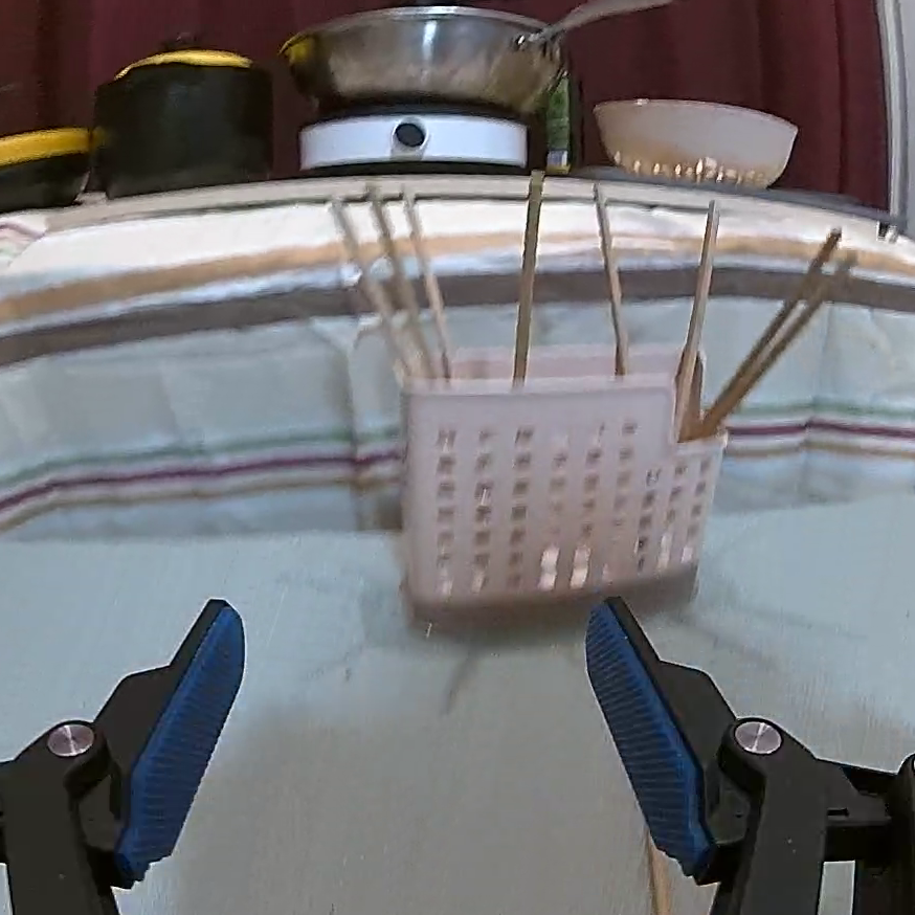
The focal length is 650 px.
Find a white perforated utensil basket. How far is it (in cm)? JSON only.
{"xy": [547, 488], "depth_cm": 32.3}
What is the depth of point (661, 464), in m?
0.33
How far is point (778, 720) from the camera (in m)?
0.27
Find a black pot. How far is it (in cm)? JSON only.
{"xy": [180, 119], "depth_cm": 58.4}
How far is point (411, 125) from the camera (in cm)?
54.9
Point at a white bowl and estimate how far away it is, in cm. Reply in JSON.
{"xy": [674, 138], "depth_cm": 54.6}
